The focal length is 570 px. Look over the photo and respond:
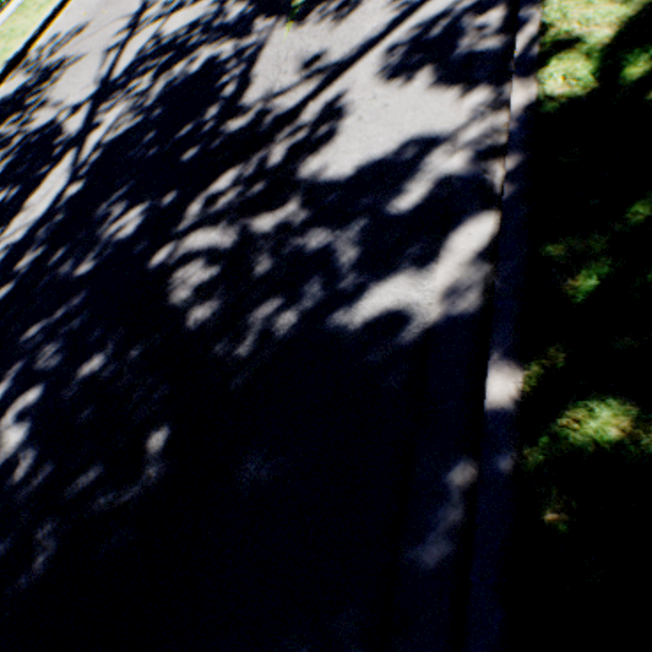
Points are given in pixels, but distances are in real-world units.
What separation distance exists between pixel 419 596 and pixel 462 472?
0.56 m

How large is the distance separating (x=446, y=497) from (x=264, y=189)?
9.67 ft

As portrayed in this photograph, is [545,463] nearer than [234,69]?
Yes

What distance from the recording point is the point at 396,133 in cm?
424

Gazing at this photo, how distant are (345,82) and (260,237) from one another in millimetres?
1791

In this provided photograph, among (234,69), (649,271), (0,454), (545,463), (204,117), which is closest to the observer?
(545,463)

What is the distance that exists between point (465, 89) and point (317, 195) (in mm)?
1319

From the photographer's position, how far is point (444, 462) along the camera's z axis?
8.39 feet

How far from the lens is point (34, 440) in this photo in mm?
3879

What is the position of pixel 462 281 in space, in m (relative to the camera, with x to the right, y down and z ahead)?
(0.76, -0.24, 3.15)

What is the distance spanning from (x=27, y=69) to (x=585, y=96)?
9.73 meters

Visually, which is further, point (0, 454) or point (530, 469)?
point (0, 454)

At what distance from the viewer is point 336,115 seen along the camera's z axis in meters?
4.74

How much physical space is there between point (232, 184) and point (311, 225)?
3.70 ft

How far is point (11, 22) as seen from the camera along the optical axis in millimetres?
12298

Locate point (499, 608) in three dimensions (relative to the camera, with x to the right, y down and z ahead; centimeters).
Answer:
(63, 104, 200)

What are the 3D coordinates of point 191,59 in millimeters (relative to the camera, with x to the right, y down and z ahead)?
(-1567, -3108, 6851)

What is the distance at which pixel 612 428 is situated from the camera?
222 centimetres

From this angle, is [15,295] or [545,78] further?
[15,295]

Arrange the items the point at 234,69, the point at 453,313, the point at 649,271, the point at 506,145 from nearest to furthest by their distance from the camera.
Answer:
1. the point at 649,271
2. the point at 453,313
3. the point at 506,145
4. the point at 234,69

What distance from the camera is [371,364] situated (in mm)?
3063

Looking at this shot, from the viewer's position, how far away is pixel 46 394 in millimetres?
4133

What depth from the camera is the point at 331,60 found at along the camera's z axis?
534 centimetres
